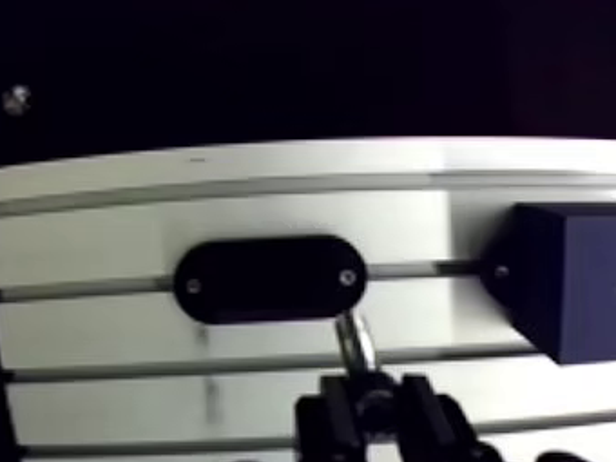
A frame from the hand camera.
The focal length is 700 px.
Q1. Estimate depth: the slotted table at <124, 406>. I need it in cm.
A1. Close to 40.5 cm.

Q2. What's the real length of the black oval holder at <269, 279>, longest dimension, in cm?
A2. 10.6 cm.

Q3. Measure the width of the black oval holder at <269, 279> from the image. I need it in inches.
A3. Approximately 1.7 in.

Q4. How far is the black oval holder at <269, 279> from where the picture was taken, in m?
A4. It's about 0.369 m away.

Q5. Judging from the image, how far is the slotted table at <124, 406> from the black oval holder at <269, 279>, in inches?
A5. Roughly 4.6 in.

